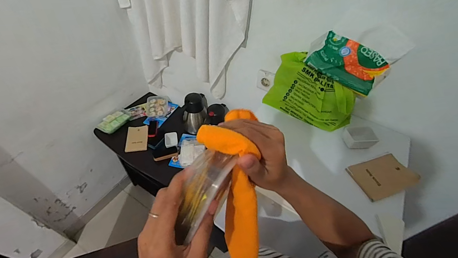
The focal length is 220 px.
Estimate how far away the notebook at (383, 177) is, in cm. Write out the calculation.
Edges: (345, 168), (420, 177)
Real size ≈ 20.7 cm
Size in the image = sqrt((420 - 345)^2 + (177 - 168)^2) = 76 px
Distance = focal length * real size / size in the image = 220 * 20.7 / 76 = 59.9 cm
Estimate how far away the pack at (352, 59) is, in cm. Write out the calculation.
Edges: (313, 42), (379, 77)
Real size ≈ 19.8 cm
Size in the image = sqrt((379 - 313)^2 + (77 - 42)^2) = 75 px
Distance = focal length * real size / size in the image = 220 * 19.8 / 75 = 58.1 cm
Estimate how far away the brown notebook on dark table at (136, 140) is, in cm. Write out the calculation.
Edges: (136, 126), (136, 151)
Real size ≈ 12.8 cm
Size in the image = 151 - 126 = 25 px
Distance = focal length * real size / size in the image = 220 * 12.8 / 25 = 112.6 cm
